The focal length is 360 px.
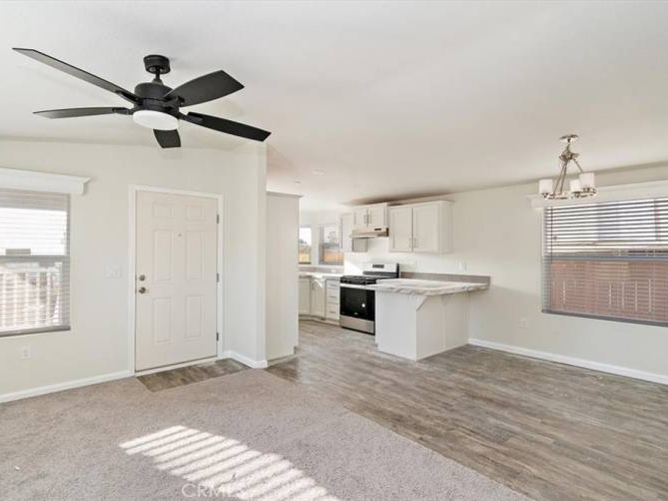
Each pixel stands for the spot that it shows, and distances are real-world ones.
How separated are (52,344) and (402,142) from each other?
152 inches

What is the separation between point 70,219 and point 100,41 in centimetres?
222

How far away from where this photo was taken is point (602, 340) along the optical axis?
14.7 ft

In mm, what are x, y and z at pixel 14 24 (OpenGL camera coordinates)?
(-1490, 1052, -1571)

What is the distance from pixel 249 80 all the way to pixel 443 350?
4.27 metres

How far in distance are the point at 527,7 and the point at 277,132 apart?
215 centimetres

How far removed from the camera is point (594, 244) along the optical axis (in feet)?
15.2

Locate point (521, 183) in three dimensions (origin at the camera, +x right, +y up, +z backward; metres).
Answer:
(2.56, 0.92, -5.13)

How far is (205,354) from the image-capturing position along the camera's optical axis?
167 inches

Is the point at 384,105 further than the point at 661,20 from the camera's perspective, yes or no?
Yes

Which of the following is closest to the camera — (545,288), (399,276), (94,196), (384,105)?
(384,105)

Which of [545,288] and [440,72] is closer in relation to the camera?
[440,72]

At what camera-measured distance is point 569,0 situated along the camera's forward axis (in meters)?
1.59

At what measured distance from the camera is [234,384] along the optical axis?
3.57m

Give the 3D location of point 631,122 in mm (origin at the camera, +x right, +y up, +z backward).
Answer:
(2287, 989, -2937)

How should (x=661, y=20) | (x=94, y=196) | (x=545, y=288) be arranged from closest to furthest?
1. (x=661, y=20)
2. (x=94, y=196)
3. (x=545, y=288)

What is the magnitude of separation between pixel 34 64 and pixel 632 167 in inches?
219

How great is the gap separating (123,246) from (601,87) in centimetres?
422

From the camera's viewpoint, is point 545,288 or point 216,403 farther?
point 545,288

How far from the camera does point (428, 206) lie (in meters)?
5.86

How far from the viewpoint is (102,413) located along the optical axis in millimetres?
2844

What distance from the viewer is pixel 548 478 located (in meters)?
2.27

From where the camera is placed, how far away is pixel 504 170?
4.43m
